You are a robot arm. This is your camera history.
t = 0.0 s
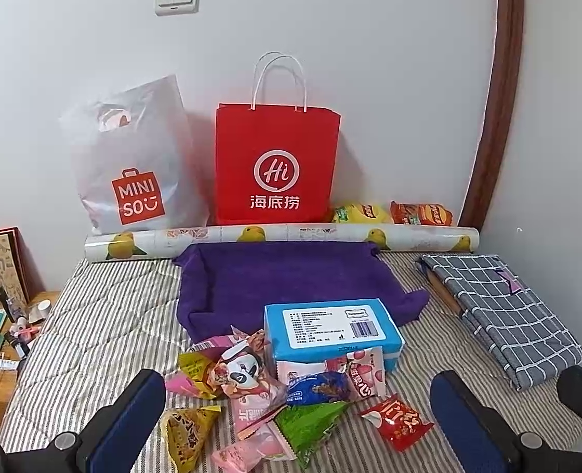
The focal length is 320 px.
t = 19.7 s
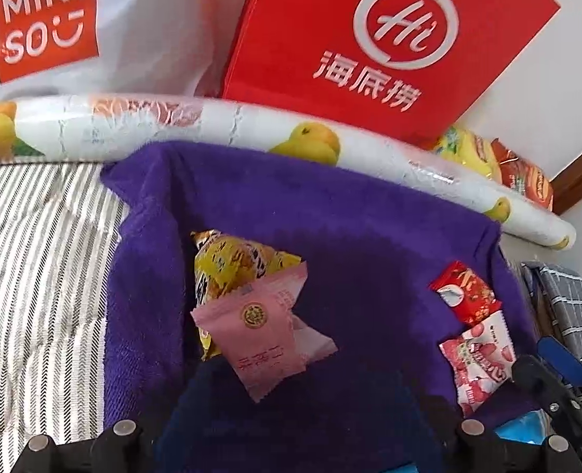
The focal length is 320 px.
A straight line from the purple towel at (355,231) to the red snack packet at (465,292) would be 11.0 cm long.
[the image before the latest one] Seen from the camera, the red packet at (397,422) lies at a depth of 27.8 cm.
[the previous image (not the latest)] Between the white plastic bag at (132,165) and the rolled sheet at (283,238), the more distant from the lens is the rolled sheet.
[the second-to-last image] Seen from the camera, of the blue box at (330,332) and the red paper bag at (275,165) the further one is the red paper bag.
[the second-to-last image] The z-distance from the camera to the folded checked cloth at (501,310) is 46.7 cm.
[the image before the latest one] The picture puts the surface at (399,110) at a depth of 69.5 cm.
